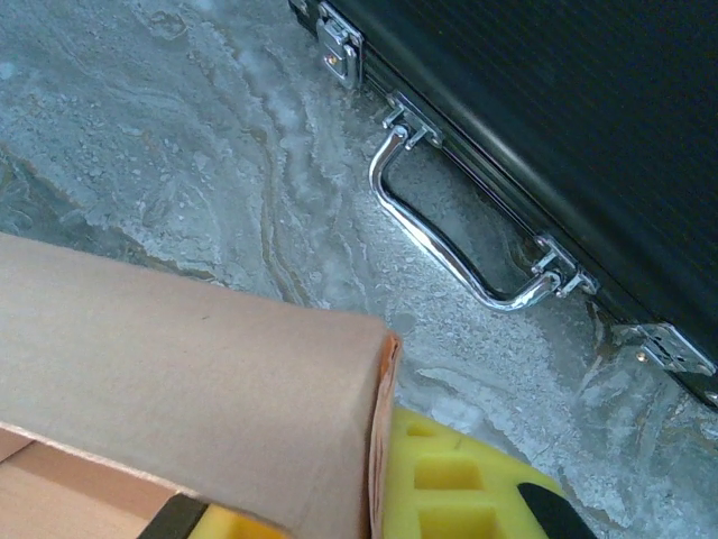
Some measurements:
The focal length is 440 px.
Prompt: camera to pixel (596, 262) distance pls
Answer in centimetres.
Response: 17.5 centimetres.

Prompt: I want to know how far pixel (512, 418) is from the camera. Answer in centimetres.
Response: 21.2 centimetres.

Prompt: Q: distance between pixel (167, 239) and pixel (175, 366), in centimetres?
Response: 17.0 centimetres.

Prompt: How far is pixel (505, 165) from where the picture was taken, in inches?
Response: 6.9 inches.

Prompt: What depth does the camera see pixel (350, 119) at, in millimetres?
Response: 235 millimetres.

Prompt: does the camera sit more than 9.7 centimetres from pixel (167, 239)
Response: Yes.

